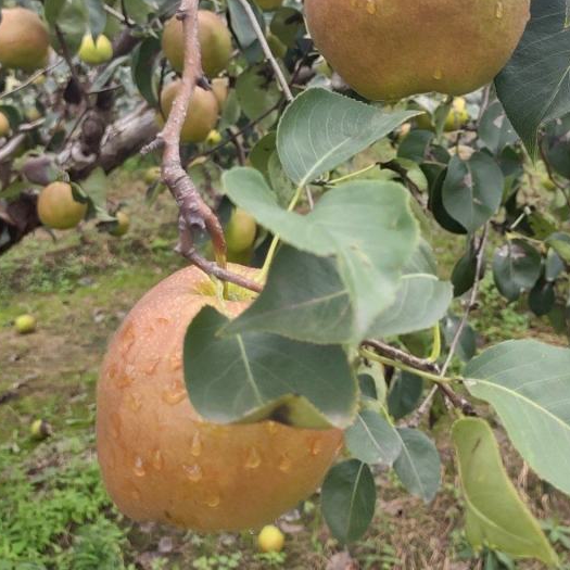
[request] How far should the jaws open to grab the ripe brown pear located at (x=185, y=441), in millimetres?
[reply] Around 94 millimetres across.
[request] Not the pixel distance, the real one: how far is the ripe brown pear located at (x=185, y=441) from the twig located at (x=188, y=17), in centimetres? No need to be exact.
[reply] ~15 centimetres
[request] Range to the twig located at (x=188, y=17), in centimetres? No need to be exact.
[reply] Somewhere near 42 centimetres.
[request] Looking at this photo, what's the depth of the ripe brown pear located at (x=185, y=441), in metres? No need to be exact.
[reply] Maybe 0.42 metres.
